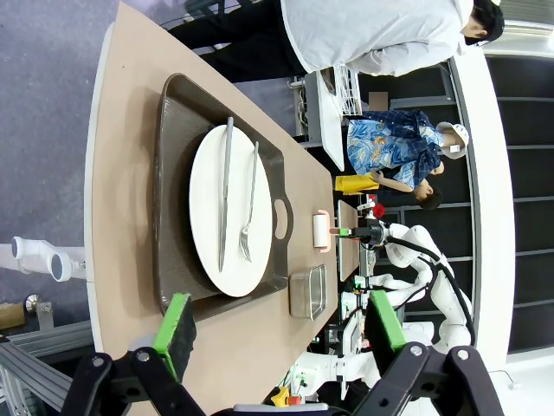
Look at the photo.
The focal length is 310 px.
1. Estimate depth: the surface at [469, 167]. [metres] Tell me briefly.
Its depth is about 3.96 m.
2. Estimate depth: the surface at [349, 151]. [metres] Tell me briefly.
Its depth is about 2.09 m.
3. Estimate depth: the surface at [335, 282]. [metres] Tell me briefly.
Its depth is about 1.27 m.
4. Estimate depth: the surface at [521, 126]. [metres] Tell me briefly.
Its depth is about 3.60 m.
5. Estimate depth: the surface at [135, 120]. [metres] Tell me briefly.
Its depth is about 0.30 m.
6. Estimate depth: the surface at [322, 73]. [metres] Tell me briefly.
Its depth is about 1.42 m.
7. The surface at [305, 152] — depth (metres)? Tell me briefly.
0.95 m.
